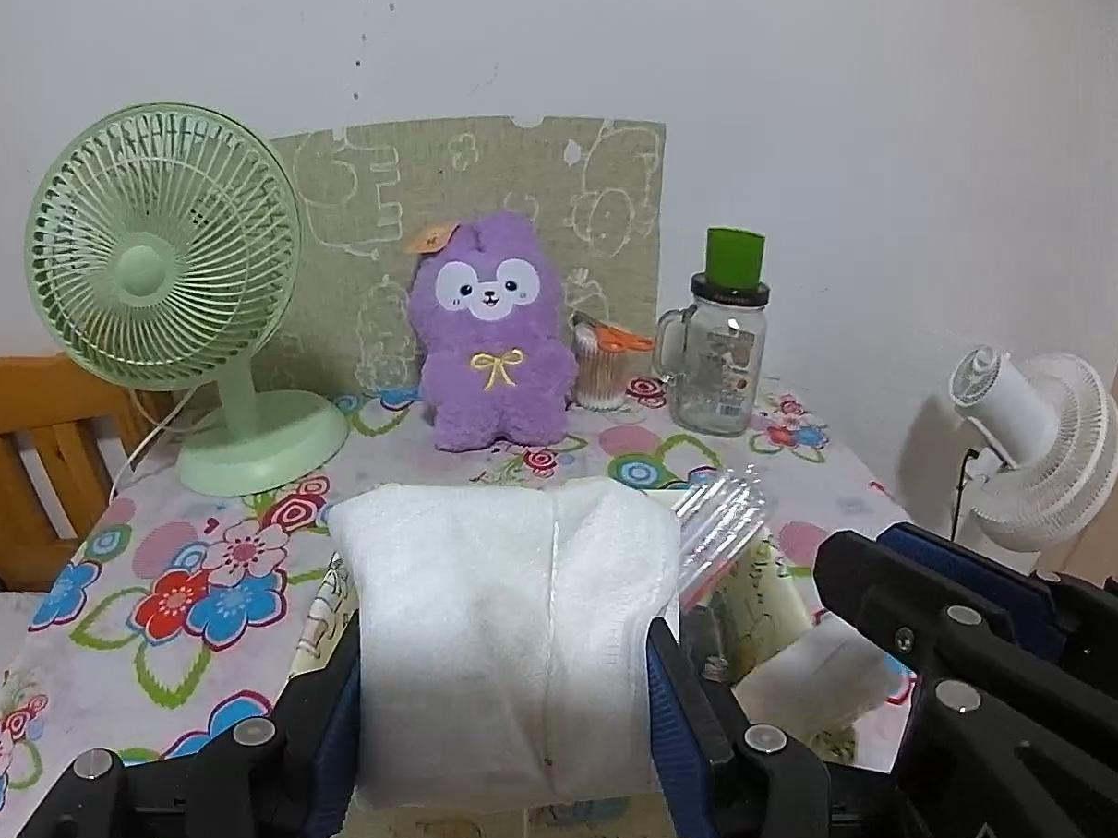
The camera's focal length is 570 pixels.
Q1. Centered and lined up on top of the purple plush, would the folded white towel at (508, 637) extend past both ends of it?
A) no B) yes
A1. A

Q2. If a lid made to fit the folded white towel at (508, 637) were put over the purple plush, would it be too small?
A) yes B) no
A2. A

